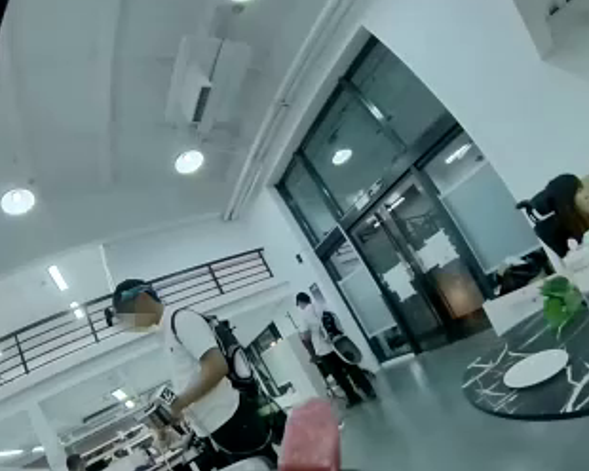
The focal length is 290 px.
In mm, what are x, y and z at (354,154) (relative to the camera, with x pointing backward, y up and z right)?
(-4925, 1375, 979)

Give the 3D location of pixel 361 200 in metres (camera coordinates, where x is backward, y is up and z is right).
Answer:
(-4.792, 0.600, 1.094)

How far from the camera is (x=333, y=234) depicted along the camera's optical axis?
532.7 centimetres

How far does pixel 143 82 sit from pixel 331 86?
293.3cm

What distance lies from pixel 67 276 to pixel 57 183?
5.708 ft

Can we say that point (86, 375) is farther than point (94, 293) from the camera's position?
No

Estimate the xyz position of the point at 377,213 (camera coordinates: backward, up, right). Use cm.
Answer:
(-469.3, 38.7, 133.1)

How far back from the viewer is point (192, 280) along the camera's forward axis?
5513mm

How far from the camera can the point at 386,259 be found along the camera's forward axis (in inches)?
183.51

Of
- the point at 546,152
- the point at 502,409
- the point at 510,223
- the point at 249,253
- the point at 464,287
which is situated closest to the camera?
the point at 502,409

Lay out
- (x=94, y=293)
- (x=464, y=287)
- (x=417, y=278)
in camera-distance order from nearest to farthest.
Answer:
(x=464, y=287), (x=417, y=278), (x=94, y=293)

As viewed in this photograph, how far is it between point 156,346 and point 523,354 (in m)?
5.229

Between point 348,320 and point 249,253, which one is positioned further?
point 249,253

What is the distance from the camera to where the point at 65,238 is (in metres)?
4.814

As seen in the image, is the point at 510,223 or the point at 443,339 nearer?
the point at 510,223

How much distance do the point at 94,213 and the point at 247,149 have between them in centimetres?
323.4

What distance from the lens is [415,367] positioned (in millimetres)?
3708

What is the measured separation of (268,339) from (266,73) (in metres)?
5.166

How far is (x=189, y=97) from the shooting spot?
4.231 meters

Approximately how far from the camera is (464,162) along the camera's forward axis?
3.534 m

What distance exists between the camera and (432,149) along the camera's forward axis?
3.838 meters

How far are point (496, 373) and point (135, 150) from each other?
19.738 ft

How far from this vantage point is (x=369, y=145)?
15.302ft
